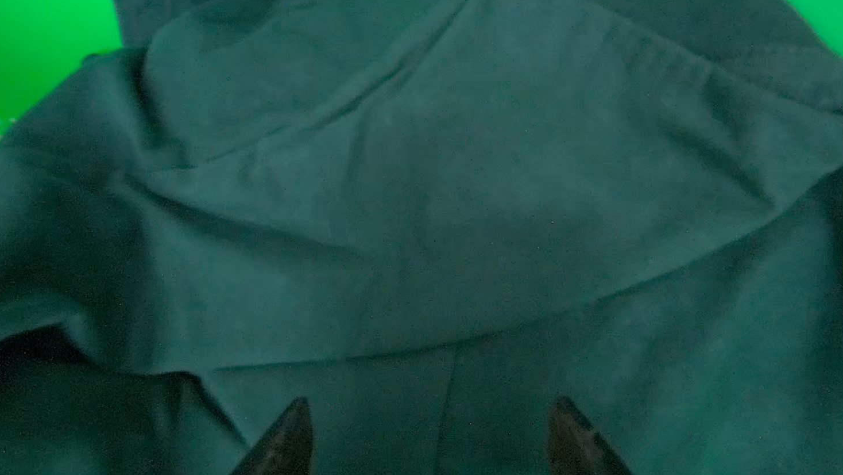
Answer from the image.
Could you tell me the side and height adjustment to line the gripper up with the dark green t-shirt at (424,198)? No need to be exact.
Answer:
left 0 cm and up 3 cm
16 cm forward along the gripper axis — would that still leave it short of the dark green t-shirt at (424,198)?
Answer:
no
